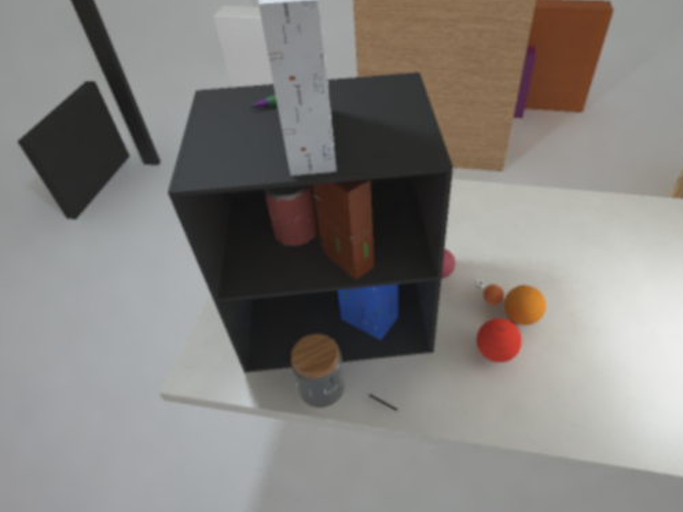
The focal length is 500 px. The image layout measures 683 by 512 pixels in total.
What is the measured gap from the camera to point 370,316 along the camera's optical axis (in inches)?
36.99

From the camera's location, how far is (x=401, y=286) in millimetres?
1063

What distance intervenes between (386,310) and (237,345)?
27.5cm

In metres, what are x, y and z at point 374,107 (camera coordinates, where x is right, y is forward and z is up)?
(0.049, 0.748, 0.220)

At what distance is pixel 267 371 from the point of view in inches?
37.70

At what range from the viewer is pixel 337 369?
0.84 m

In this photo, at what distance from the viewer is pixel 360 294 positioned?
909mm

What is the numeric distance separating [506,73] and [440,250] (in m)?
1.49

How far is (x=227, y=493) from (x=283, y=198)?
1.00 m

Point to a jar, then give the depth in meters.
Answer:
(318,369), 0.818 meters

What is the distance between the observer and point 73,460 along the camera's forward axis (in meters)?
1.52

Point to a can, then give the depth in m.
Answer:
(292, 213), 0.808 m

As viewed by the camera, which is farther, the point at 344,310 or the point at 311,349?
the point at 344,310

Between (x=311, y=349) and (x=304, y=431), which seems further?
(x=304, y=431)

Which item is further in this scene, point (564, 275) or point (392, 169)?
point (564, 275)

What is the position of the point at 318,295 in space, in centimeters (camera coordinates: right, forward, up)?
(-4.9, 106.3, -8.4)

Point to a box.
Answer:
[297, 59]

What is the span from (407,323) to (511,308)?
204 mm

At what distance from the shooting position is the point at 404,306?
1.02m

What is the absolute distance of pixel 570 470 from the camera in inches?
53.96
